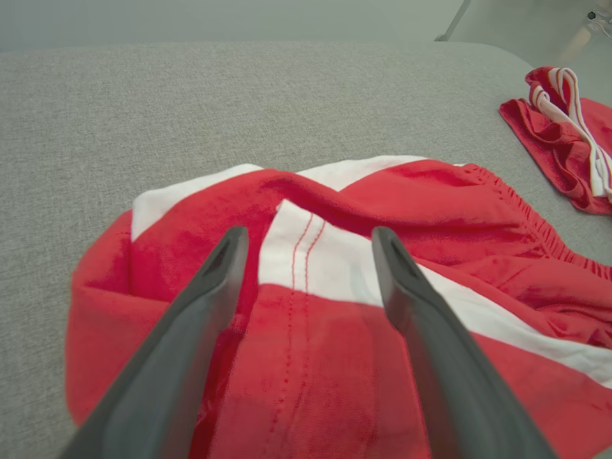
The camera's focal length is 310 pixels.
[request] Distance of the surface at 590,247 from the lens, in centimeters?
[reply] 24.0cm.
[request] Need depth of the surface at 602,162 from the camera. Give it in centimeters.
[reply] 26.5cm.
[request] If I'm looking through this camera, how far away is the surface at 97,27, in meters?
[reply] 0.452m.
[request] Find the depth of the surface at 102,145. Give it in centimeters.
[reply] 17.4cm.
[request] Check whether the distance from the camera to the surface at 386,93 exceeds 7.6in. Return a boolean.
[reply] True
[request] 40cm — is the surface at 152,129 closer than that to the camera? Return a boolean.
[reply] True
